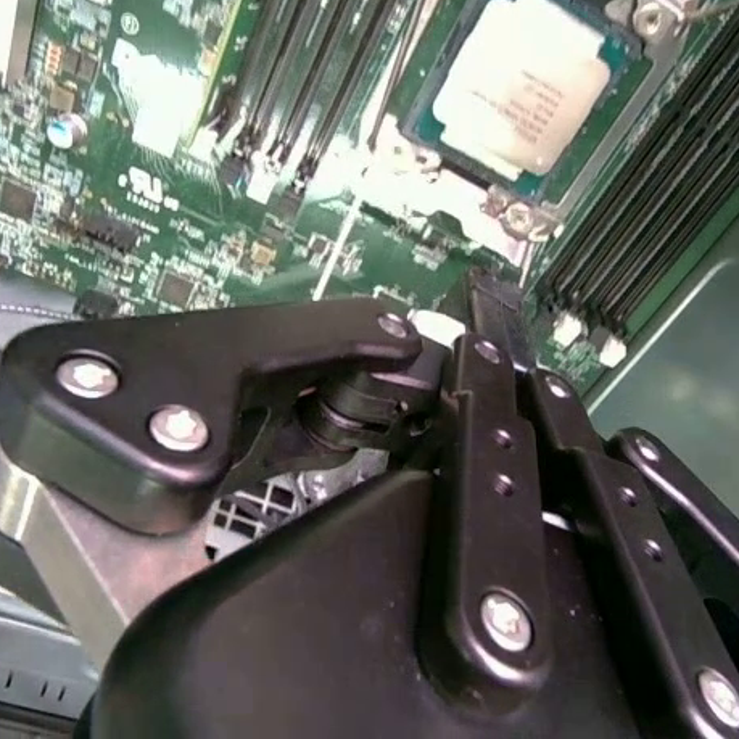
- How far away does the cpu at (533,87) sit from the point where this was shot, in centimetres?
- It's 18.9 cm away.
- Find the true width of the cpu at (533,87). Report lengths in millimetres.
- 43 mm or so.
